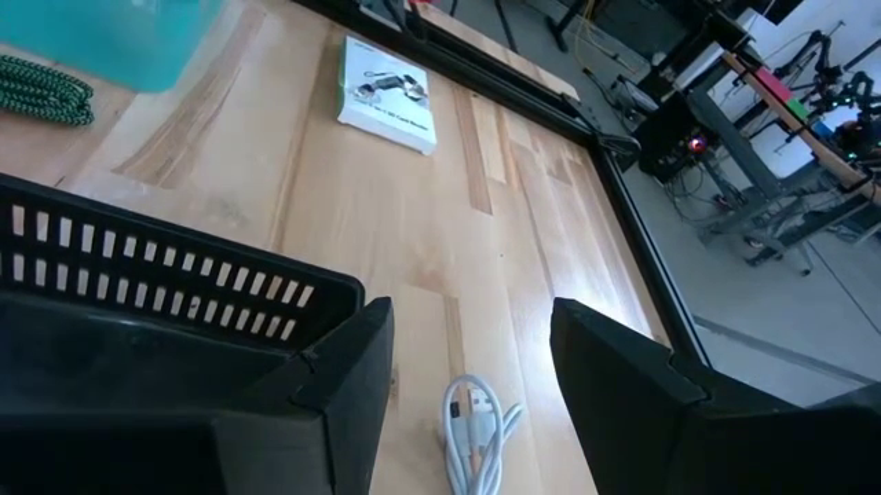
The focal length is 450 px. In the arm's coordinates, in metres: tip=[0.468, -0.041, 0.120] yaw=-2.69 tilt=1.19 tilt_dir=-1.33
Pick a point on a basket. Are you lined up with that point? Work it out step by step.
Basket: pixel (97, 256)
Spot straight below the gripper: (322, 476)
Gap right in the picture ≈ -0.110 m
Gap up in the picture ≈ 0.052 m
Picture right, in the arm's axes = (cos(yaw), sin(yaw)) = (cos(-2.69), sin(-2.69)) = (-0.900, -0.436)
Picture up, in the arm's axes = (-sin(yaw), cos(yaw)) = (0.436, -0.900)
Move = gap right · picture right + gap up · picture up = -0.110 · (-0.900, -0.436) + 0.052 · (0.436, -0.900) = (0.122, 0.001) m
New position = tip + move = (0.468, -0.041) + (0.122, 0.001) = (0.590, -0.040) m
Distance to move = √(0.122² + 0.001²) = 0.122 m
Lined up (within 0.02 m)? 0.122 ≥ 0.02, so no
